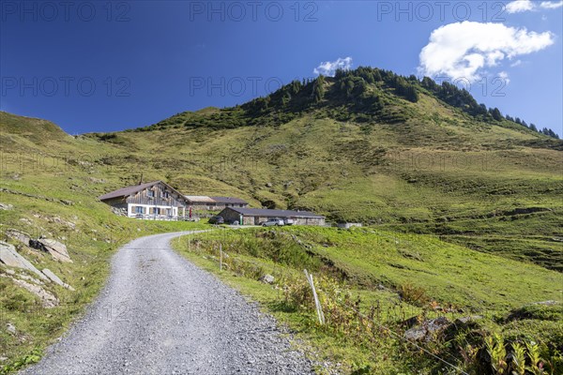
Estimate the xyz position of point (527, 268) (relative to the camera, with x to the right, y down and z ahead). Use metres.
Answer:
(32.04, 10.56, 42.09)

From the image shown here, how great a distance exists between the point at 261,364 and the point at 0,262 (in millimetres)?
12578

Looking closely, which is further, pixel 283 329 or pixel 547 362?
pixel 283 329

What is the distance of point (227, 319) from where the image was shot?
35.9ft

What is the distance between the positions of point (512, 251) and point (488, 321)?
51.8 meters

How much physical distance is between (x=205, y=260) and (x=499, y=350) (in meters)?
20.3

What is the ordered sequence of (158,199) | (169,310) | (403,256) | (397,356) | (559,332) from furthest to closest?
(158,199), (403,256), (169,310), (397,356), (559,332)

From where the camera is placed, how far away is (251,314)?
37.3ft

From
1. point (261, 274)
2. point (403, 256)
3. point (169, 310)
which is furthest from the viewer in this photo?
point (403, 256)

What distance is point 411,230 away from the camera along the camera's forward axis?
71.3m

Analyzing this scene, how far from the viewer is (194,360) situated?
26.2ft

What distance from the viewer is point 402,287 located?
26734 millimetres

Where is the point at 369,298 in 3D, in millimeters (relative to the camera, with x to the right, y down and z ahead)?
(5130, 6501, 18922)

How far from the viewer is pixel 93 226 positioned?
102ft

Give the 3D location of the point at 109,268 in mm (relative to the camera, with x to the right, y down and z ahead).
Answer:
(-10284, 4848, 19328)

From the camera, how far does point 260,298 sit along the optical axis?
532 inches

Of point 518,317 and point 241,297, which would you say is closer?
point 518,317

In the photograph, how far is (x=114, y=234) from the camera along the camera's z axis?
33000mm

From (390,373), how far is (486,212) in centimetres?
7974

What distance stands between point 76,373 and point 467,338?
29.7 ft

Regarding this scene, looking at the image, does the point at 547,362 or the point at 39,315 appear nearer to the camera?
the point at 547,362

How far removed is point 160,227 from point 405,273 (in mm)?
34198

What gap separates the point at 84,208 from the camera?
3922cm
